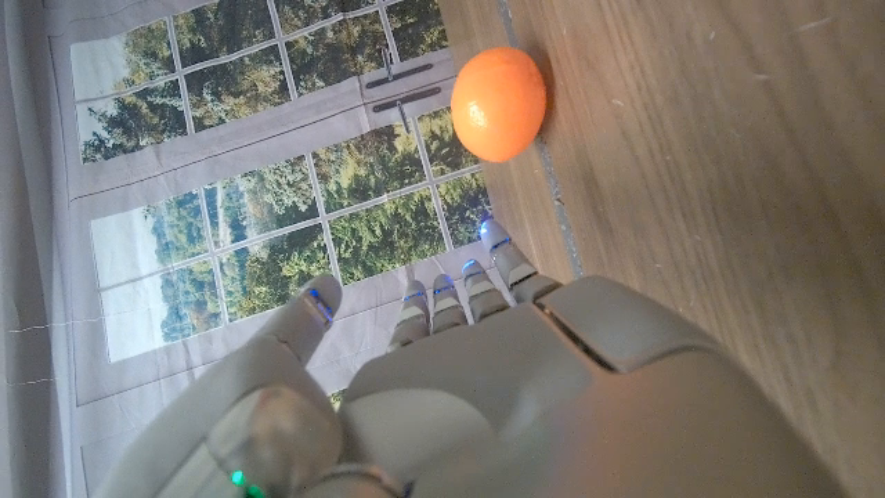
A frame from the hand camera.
Would the orange go between two walls 28 millimeters apart? Answer: no
